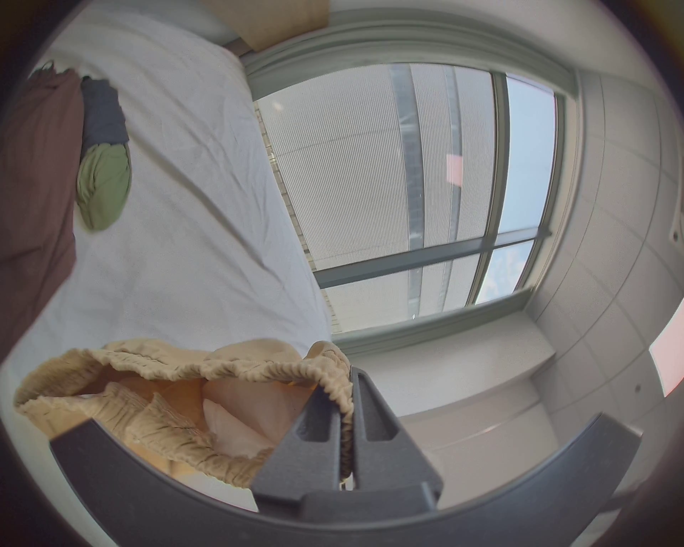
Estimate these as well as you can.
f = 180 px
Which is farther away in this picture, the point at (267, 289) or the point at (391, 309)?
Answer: The point at (391, 309).
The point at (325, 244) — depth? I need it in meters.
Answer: 1.43 m.
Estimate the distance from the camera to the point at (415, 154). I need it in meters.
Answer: 1.04 m.
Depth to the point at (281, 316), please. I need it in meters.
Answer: 0.71 m.
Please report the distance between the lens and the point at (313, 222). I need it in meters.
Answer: 1.30 m.
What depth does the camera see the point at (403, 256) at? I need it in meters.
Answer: 1.51 m.
